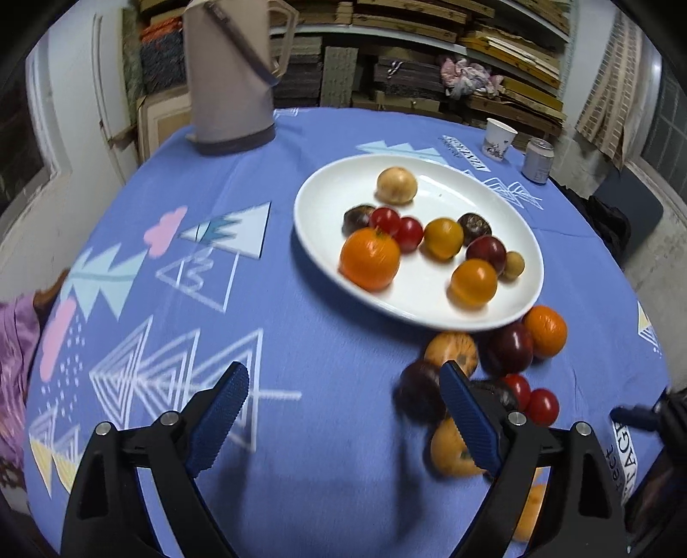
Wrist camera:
Input: Can you measure the surface at x=264, y=324 to the surface at x=518, y=432 (cm)?
Output: 17.8
Input: Give me the depth of the surface at x=399, y=156. Answer in cm.
Output: 31.2
Input: Which is closer to the camera if you compare the surface at x=264, y=324 and the surface at x=518, y=432?
Output: surface at x=518, y=432
Input: Looking from the camera, how much further away is the surface at x=378, y=293 than the surface at x=371, y=382 (cm)?
Output: 3.3
Input: I wonder if the surface at x=267, y=360 is further away from the camera than the surface at x=503, y=167.
Output: No.
Input: Between the surface at x=267, y=360 and the surface at x=371, y=382, how far is it (cm)?
Output: 7.4
Input: How much is the distance from the surface at x=503, y=167 to the surface at x=399, y=156 (cm)?
Output: 30.7
